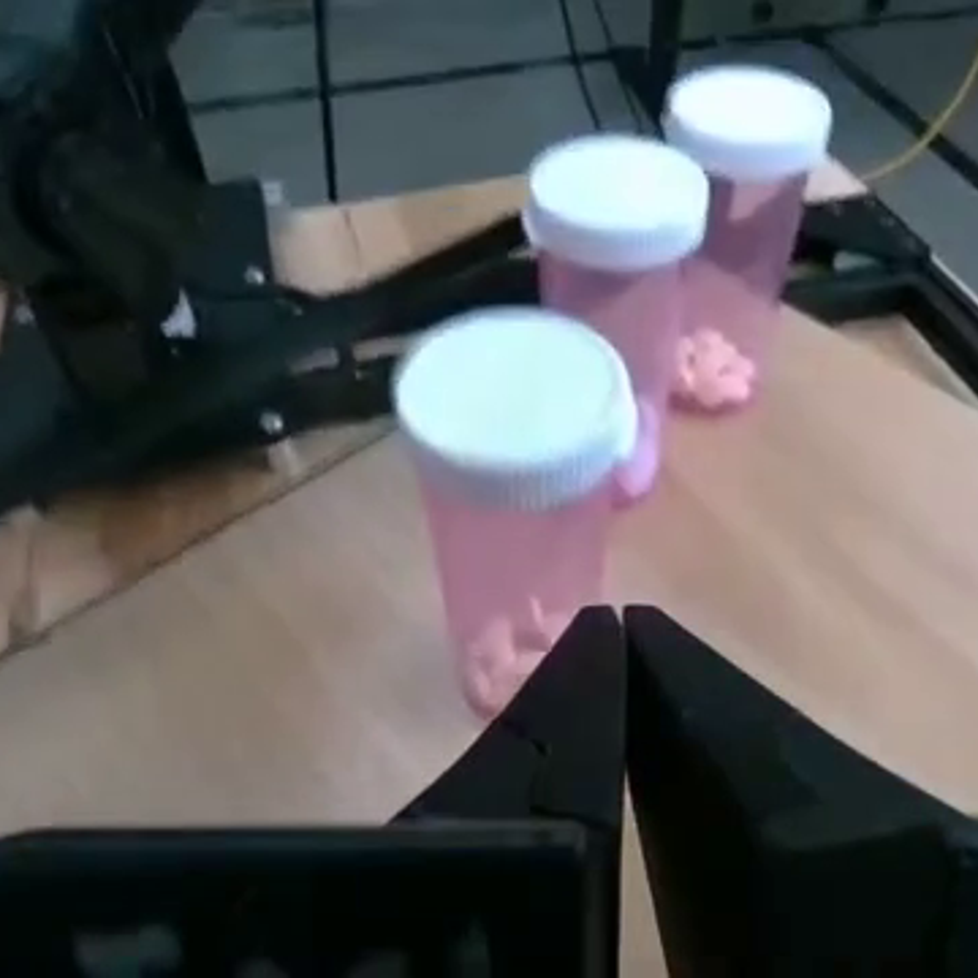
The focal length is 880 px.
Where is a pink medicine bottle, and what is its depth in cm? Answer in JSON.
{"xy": [751, 118], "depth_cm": 14.1}
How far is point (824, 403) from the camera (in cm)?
18.5
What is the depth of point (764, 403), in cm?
18.5
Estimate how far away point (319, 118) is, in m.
2.37
